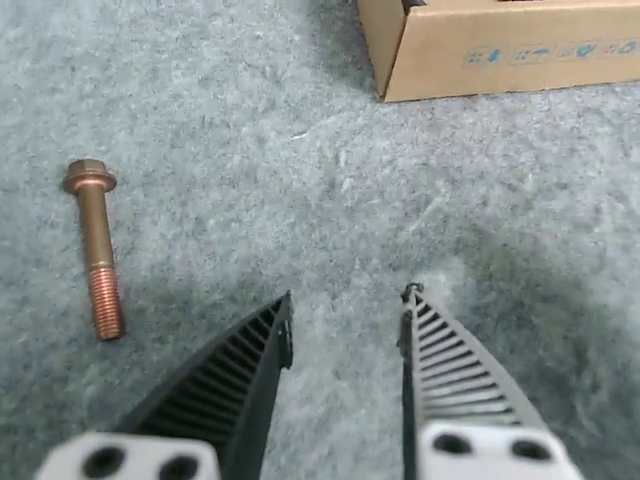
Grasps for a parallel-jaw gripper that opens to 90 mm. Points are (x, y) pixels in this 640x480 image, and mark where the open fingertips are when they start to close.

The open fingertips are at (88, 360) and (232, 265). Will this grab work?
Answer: No

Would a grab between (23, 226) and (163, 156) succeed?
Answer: Yes

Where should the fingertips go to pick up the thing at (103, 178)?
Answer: [[63, 231], [131, 215]]

